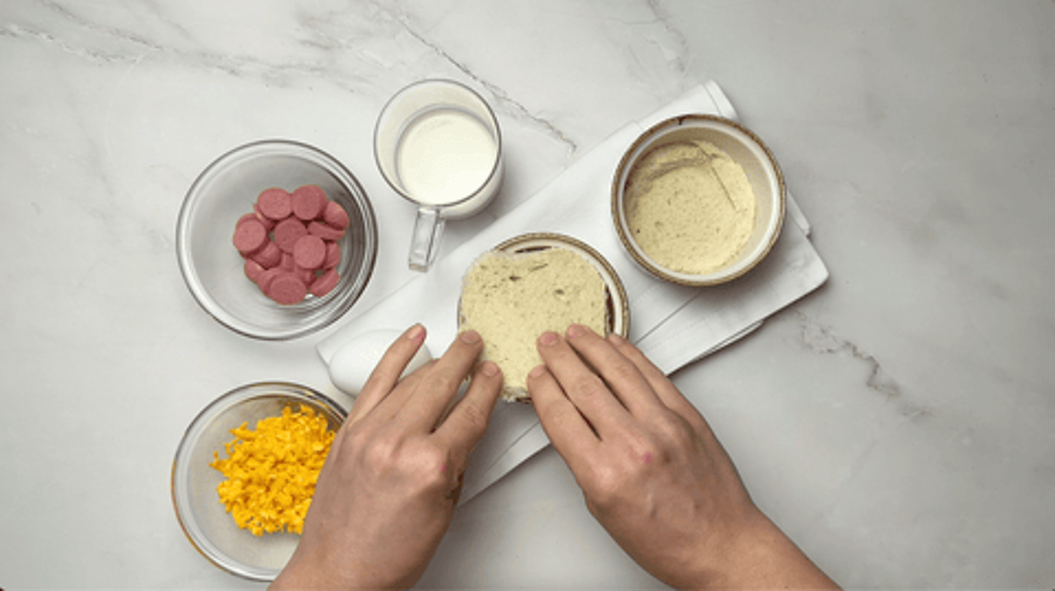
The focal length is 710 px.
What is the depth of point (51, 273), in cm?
48.9
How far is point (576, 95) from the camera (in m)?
0.48
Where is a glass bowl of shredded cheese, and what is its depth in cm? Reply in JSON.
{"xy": [251, 475], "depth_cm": 44.1}
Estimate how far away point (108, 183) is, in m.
0.49
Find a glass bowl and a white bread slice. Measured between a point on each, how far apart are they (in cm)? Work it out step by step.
Glass bowl: at (225, 258), depth ≈ 47.8 cm
White bread slice: at (528, 306), depth ≈ 43.3 cm
Offset in the image plane ≈ 20.7 cm
Depth offset = 47.8 − 43.3 = 4.5 cm
Distance = √(offset in the image plane² + depth offset²) = √(20.7² + 4.5²) = 21.2 cm
